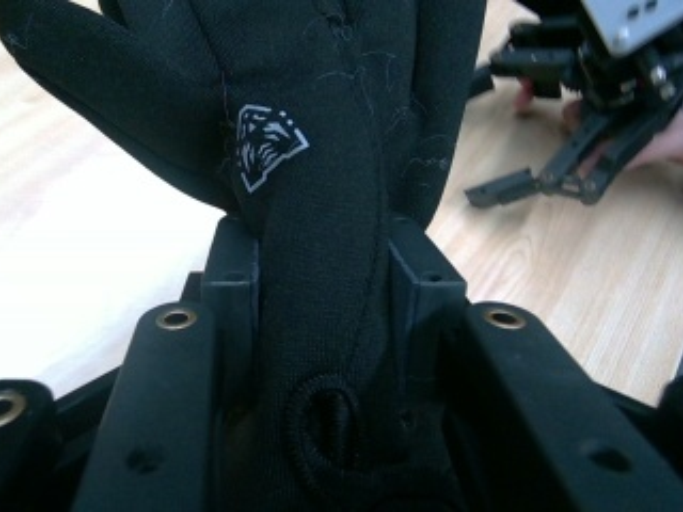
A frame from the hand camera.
required jaw opening for the small white logo: 1.4cm
true distance the small white logo located at column 269, row 137 to the glove located at column 282, row 103: 0.8cm
the small white logo z-depth: 9.5cm
